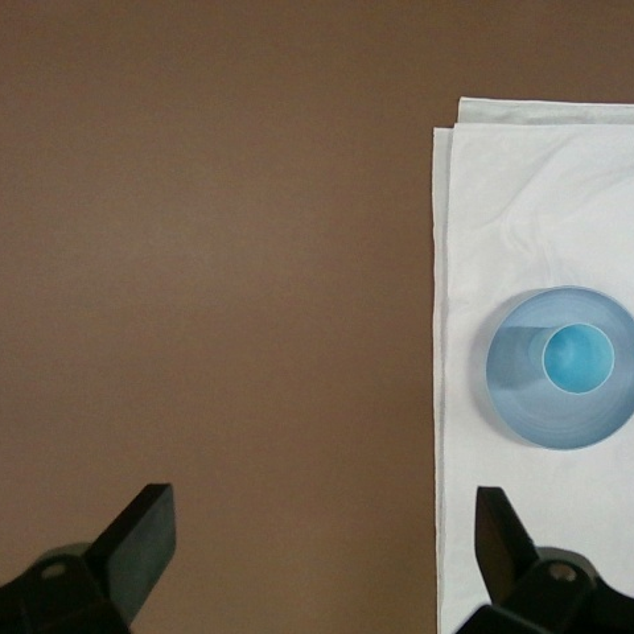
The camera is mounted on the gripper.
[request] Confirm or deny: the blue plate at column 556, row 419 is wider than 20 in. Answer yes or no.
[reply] no
